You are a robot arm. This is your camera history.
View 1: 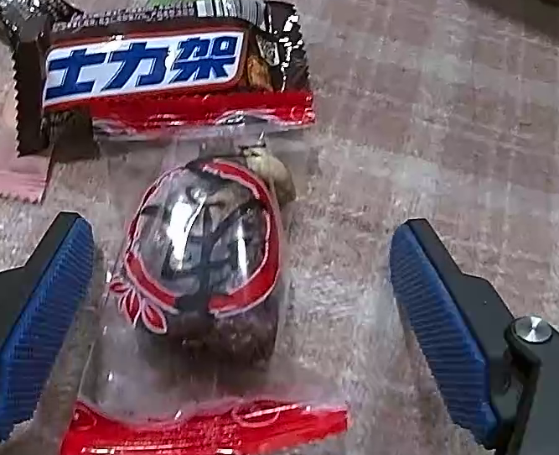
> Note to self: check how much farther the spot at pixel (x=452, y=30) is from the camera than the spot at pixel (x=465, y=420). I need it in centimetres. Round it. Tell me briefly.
7 cm, approximately.
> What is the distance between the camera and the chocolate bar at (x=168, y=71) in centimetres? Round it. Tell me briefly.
12 cm or so.
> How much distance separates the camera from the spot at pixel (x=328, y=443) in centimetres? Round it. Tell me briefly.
Approximately 11 cm.
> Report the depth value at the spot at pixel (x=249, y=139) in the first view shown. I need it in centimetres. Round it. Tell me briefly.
Estimated at 12 cm.
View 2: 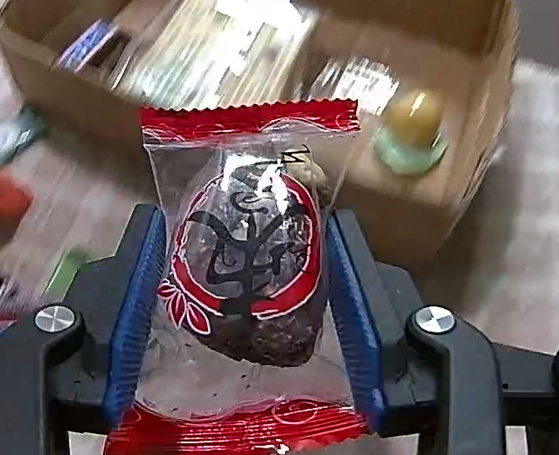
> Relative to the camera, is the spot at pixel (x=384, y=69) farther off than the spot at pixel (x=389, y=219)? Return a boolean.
True
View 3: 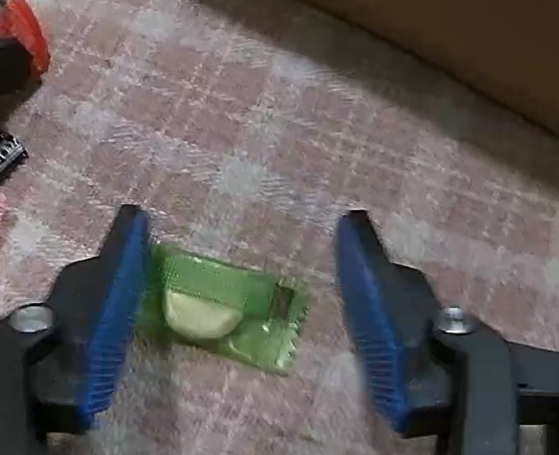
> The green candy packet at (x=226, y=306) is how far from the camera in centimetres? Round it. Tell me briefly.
Looks like 14 cm.
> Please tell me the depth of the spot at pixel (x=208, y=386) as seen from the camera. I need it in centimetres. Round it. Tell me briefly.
13 cm or so.
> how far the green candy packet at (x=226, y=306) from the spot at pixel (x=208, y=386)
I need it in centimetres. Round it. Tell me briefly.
About 2 cm, straight-line.
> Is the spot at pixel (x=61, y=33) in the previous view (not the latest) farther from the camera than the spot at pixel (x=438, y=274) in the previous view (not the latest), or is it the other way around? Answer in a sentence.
The farther one is the spot at pixel (x=61, y=33) in the previous view (not the latest).
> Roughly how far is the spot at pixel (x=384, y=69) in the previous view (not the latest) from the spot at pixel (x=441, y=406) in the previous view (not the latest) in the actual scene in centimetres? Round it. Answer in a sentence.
I get 26 cm.
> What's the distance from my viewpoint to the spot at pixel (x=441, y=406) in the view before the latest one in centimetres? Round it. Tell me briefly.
7 cm.
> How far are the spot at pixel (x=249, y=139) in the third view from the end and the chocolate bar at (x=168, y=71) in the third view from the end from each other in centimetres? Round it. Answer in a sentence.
It comes to 3 cm.
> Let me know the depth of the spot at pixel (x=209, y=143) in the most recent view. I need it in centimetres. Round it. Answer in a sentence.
I'd say 15 cm.
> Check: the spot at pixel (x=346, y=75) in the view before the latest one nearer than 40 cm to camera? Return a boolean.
True
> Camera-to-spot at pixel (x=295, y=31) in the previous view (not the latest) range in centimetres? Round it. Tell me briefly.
Somewhere near 27 cm.
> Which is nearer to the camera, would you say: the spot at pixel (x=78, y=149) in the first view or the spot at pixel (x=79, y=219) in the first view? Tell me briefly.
the spot at pixel (x=79, y=219) in the first view
